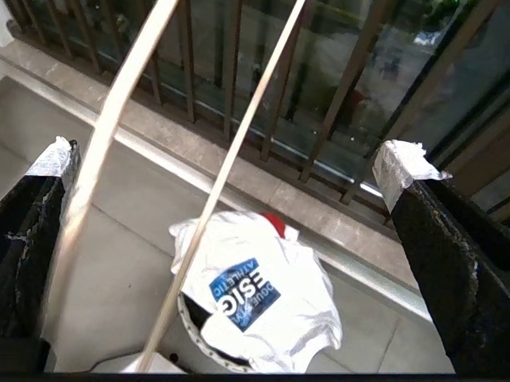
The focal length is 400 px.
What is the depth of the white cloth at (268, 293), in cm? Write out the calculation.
Actual size ≈ 30.6 cm
Edge pixels: (235, 356), (296, 242)
Size in pixels = √((296 - 235)² + (356 - 242)²) = 129 px
Distance from the camera = focal length × actual size / size in pixels = 400 × 30.6 / 129 = 94.9 cm
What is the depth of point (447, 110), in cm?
71.8
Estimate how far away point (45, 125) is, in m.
1.656
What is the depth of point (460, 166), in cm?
75.9
